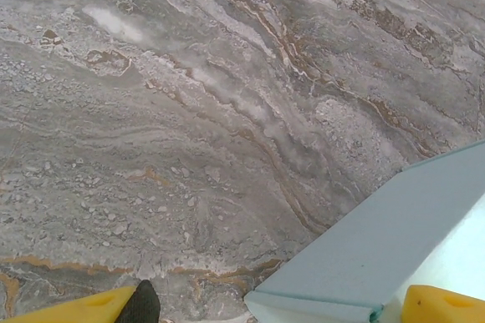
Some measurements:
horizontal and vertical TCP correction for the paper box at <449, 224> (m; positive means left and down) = -0.06, -0.01
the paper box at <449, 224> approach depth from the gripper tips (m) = 0.03
